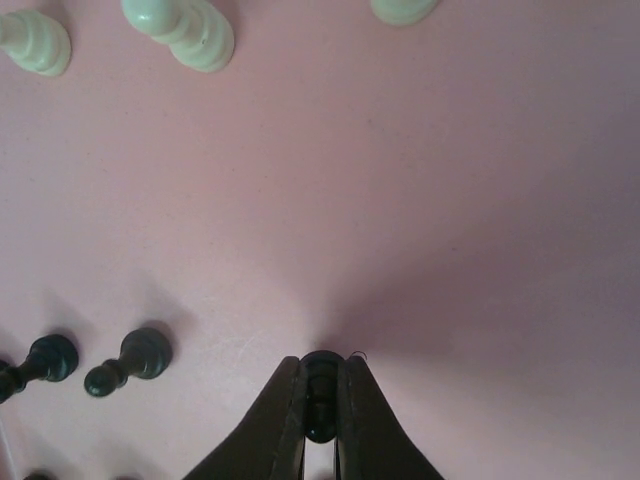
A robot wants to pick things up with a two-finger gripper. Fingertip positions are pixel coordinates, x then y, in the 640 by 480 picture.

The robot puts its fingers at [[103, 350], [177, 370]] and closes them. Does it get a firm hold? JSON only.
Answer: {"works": true}

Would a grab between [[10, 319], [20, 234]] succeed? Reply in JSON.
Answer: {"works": false, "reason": "misses"}

